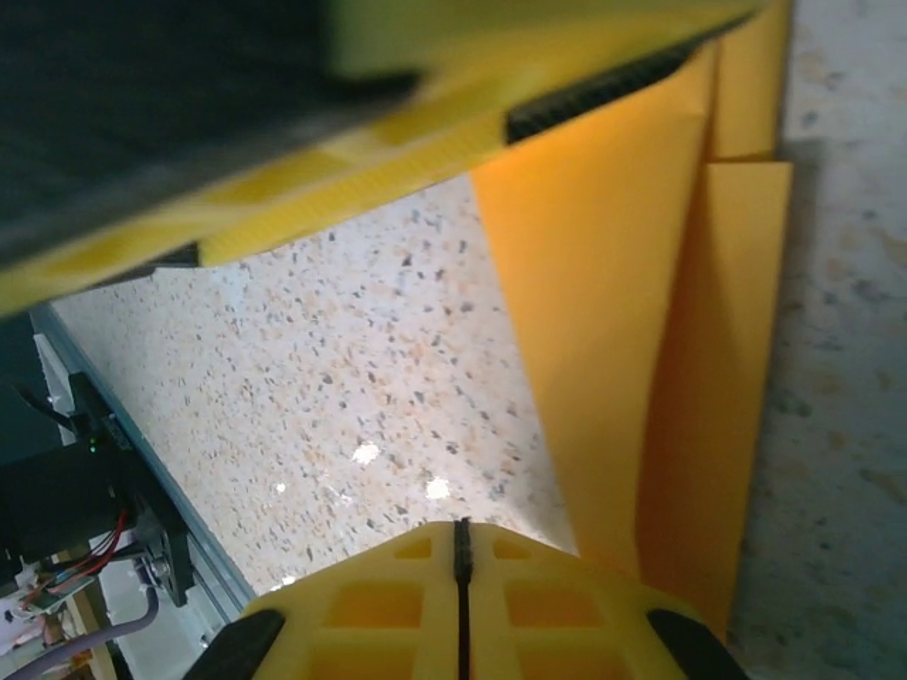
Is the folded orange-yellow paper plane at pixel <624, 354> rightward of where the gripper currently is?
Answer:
Yes
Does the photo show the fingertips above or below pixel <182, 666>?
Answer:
Above
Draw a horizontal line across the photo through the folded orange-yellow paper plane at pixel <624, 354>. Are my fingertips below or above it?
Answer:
Below
